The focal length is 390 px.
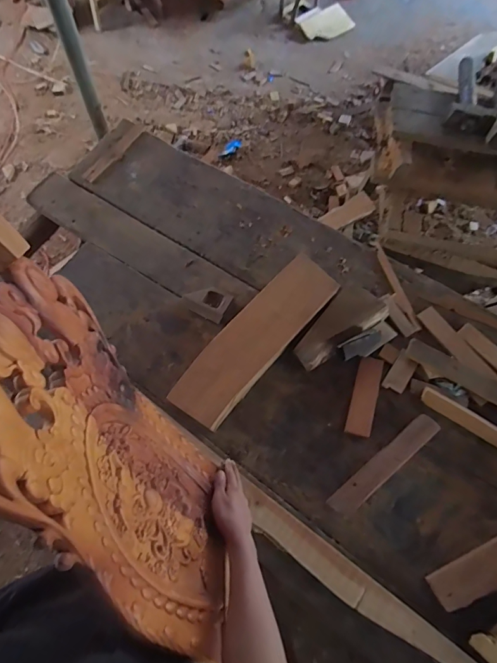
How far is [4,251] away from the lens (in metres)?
0.423

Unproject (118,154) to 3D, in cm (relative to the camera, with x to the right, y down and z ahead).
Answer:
(-39.3, -52.5, 117.7)

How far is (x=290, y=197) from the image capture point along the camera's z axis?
2.110 meters

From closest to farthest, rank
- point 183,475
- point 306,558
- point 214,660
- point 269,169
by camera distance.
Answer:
point 214,660
point 183,475
point 306,558
point 269,169

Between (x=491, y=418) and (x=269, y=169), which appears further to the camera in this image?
(x=269, y=169)

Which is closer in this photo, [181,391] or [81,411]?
[81,411]

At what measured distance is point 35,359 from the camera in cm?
40.7

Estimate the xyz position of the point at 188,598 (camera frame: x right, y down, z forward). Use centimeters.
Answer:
(-8.6, 38.1, 53.1)

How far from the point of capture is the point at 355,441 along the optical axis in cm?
88.5

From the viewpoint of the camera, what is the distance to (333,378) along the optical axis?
0.942 m

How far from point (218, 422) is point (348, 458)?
297 millimetres

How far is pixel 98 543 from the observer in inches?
16.31

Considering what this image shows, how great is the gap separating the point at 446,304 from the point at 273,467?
1.977ft

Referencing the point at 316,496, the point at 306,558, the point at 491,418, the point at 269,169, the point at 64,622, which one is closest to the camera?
the point at 64,622

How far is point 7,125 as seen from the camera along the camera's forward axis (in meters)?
2.249

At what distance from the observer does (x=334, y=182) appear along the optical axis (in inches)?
83.70

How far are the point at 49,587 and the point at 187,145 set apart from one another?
2160mm

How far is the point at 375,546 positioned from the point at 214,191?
96.9 centimetres

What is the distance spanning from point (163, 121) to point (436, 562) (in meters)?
2.401

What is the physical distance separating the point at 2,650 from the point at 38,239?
107.6cm

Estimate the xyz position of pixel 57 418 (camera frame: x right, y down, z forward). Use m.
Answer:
(-0.209, 0.095, 0.405)

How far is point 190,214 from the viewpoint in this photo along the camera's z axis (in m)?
1.108

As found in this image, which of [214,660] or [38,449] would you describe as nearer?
[38,449]
